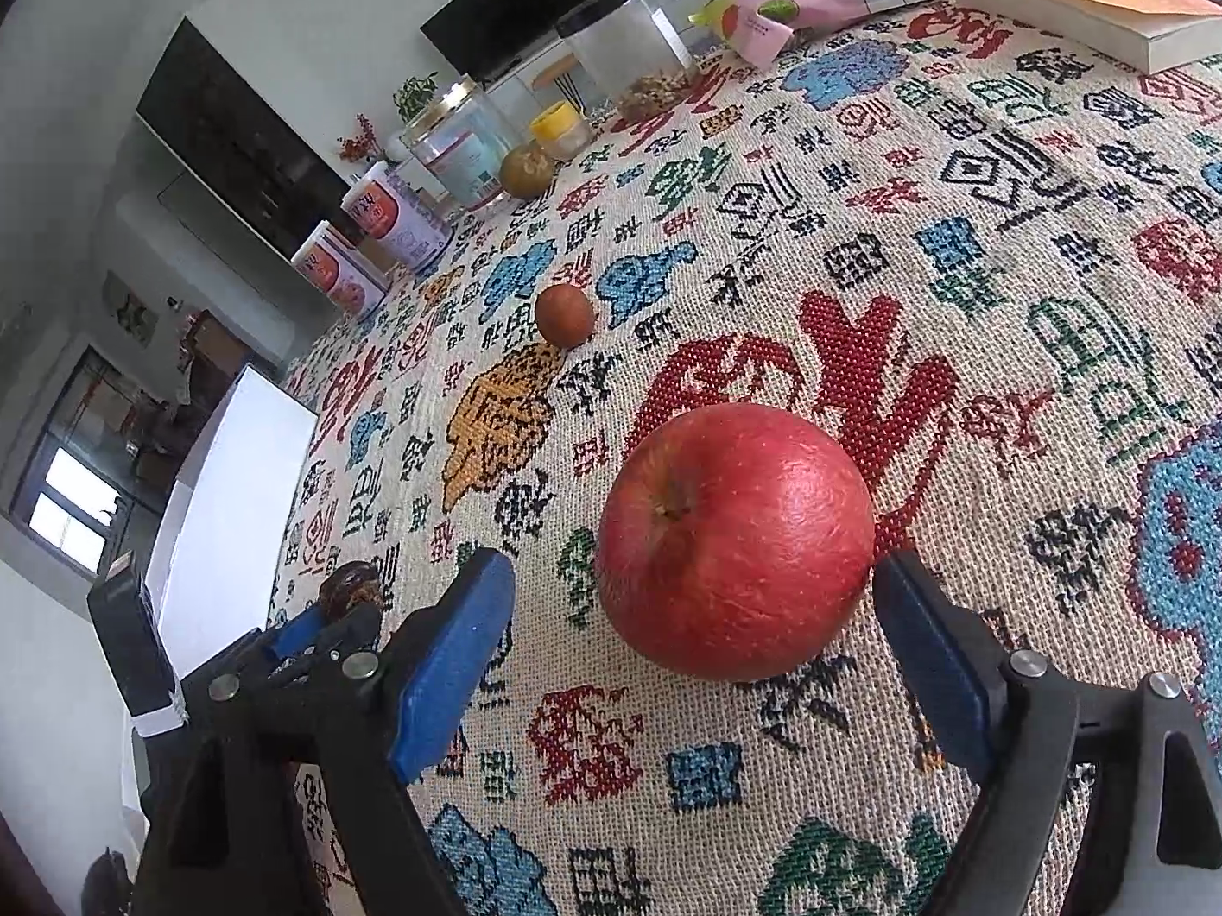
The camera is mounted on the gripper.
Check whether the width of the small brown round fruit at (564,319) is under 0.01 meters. No
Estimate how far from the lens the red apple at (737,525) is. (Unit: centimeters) 10.5 centimeters
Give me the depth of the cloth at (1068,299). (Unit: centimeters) 14.4 centimeters
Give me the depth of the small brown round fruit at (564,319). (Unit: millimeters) 248 millimeters
